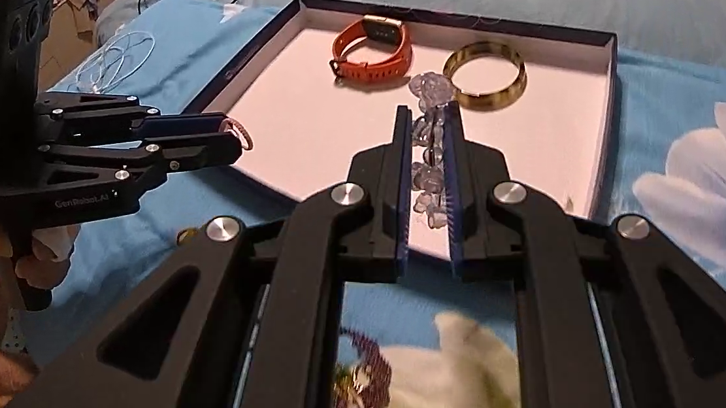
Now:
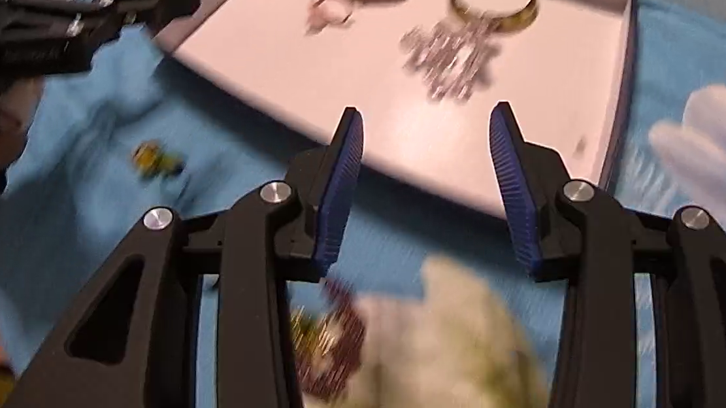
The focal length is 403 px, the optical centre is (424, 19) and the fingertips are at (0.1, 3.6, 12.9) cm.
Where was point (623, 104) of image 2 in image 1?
[606, 162]
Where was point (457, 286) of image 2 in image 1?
[467, 331]
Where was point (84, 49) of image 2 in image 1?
[132, 191]
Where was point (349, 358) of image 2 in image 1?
[378, 398]
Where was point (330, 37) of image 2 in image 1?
[342, 126]
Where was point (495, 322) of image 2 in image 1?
[501, 359]
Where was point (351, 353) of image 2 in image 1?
[379, 393]
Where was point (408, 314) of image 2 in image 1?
[426, 358]
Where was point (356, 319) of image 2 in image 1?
[381, 366]
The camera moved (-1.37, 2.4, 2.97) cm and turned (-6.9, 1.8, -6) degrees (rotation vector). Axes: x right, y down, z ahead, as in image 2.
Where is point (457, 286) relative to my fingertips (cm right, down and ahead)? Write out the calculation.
Same point in image 1: (467, 331)
Lens distortion: too large to triangulate
Depth by eye ~ 14.3 cm
Right of the camera ~ 1.4 cm
Down from the camera ~ 11.3 cm
From the fingertips = (right, down, depth) - fingertips = (1.4, 11.3, 14.3) - (0.1, 3.6, 12.9) = (1.3, 7.7, 1.4) cm
Between the fingers? no
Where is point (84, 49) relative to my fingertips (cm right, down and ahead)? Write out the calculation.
Same point in image 1: (132, 191)
Lens distortion: too large to triangulate
Depth by eye ~ 11.3 cm
Right of the camera ~ -13.0 cm
Down from the camera ~ 1.1 cm
From the fingertips = (right, down, depth) - fingertips = (-13.0, 1.1, 11.3) - (0.1, 3.6, 12.9) = (-13.1, -2.5, -1.6) cm
Between the fingers? no
